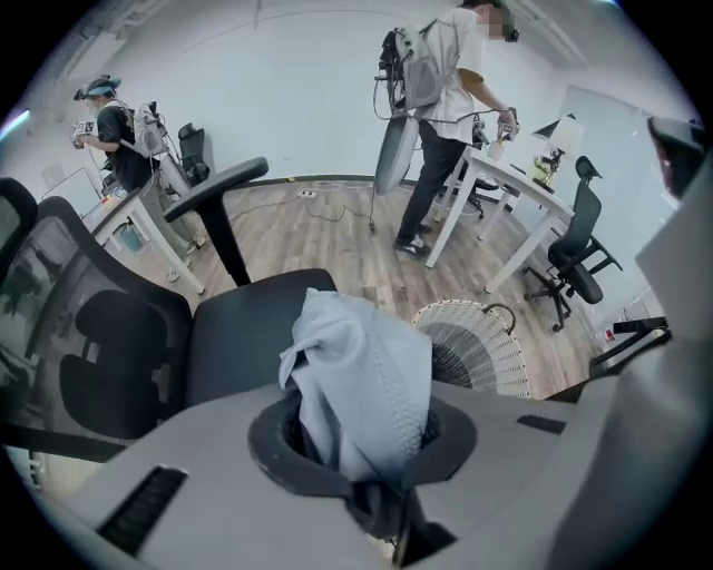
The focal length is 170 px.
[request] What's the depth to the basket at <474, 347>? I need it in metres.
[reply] 0.59
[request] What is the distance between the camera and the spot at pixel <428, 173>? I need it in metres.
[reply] 0.76
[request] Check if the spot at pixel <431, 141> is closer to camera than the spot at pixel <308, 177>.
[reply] yes
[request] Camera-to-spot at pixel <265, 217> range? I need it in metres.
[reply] 1.50
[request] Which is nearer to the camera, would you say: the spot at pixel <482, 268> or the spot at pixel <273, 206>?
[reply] spot at pixel <482, 268>
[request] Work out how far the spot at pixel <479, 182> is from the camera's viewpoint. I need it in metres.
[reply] 1.45
